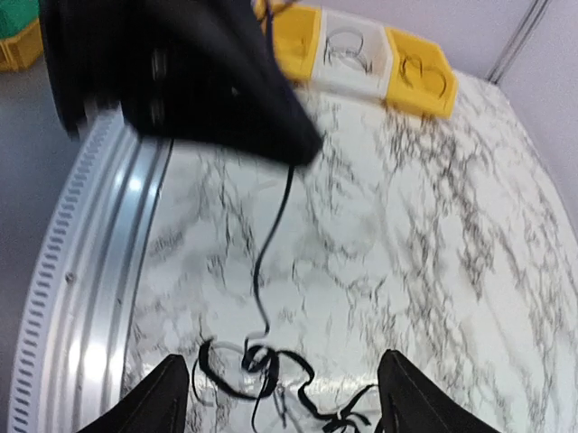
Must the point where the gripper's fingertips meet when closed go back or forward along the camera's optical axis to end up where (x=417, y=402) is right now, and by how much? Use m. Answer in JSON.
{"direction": "back", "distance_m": 0.029}

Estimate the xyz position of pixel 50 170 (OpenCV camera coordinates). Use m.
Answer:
(-0.303, -0.058, 0.328)

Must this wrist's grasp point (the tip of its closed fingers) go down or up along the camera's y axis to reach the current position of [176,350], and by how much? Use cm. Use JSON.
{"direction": "down", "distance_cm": 7.0}

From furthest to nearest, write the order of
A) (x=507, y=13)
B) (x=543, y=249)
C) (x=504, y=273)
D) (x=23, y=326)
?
(x=507, y=13) > (x=543, y=249) > (x=504, y=273) > (x=23, y=326)

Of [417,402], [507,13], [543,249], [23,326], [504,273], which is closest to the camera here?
[417,402]

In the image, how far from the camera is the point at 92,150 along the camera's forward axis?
353 millimetres

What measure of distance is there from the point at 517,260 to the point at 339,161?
0.30m

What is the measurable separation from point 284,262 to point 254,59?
0.791 feet

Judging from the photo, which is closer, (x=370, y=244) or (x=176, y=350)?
(x=176, y=350)

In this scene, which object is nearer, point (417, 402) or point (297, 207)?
point (417, 402)

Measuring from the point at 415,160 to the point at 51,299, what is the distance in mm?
492

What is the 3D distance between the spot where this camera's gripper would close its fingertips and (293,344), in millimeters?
189

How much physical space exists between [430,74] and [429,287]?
0.41 metres

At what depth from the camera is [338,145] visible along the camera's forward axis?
409 millimetres

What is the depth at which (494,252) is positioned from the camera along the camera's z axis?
1.174 ft

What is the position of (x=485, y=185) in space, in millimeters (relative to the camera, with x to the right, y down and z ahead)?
(323, -46, 421)

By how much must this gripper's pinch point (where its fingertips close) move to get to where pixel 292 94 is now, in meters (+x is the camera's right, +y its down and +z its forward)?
(0.002, -0.091, 0.003)

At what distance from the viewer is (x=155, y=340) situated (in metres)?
0.25

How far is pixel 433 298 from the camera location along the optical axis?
312mm

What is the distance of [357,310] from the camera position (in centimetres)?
29.5

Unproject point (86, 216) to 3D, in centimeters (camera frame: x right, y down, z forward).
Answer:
(-22.1, 0.2, 30.5)

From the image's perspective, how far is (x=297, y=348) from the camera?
26.9 centimetres

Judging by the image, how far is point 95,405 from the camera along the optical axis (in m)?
0.21

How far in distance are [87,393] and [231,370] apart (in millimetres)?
142

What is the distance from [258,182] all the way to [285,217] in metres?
0.05

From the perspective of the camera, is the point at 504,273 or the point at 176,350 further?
the point at 504,273

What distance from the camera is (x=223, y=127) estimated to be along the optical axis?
0.10m
